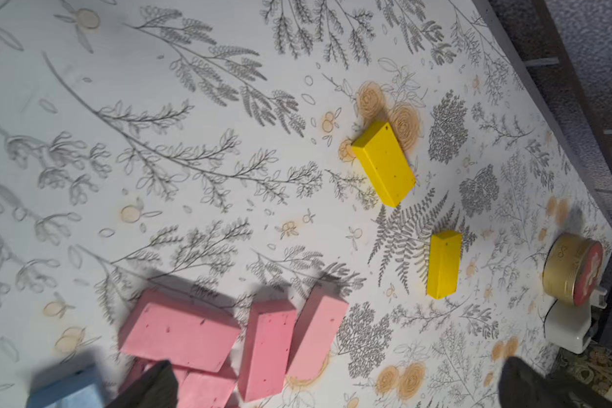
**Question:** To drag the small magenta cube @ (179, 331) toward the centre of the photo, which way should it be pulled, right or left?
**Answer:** right

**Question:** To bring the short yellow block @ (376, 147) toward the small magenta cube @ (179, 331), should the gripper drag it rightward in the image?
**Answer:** no

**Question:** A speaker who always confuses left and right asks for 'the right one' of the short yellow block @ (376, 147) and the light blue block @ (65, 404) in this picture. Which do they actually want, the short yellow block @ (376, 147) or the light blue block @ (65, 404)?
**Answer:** the light blue block

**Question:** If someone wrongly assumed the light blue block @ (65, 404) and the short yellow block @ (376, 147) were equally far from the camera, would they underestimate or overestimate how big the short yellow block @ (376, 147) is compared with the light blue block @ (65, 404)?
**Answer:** underestimate

